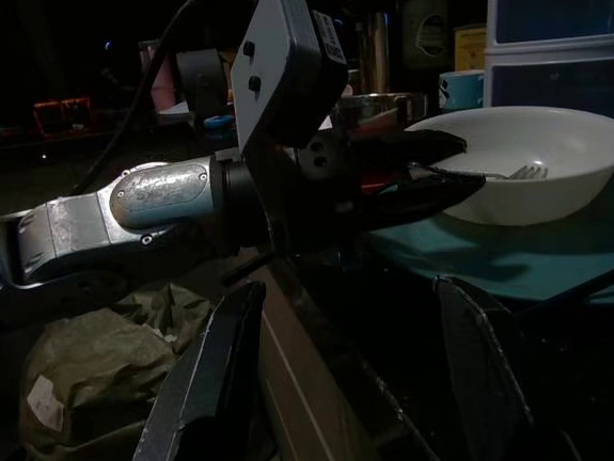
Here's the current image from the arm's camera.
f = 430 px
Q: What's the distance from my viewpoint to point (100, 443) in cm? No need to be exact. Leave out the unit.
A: 86
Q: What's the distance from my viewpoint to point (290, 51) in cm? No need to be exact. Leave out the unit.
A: 13
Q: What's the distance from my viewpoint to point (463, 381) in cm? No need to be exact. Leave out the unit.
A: 9
